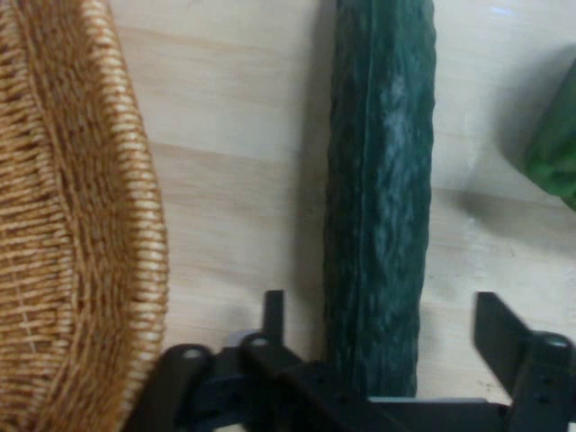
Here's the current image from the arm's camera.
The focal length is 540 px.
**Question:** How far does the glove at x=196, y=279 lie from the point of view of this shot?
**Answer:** I don't see any glove in this image.

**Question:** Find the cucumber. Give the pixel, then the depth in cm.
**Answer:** x=379, y=179, 19.1cm

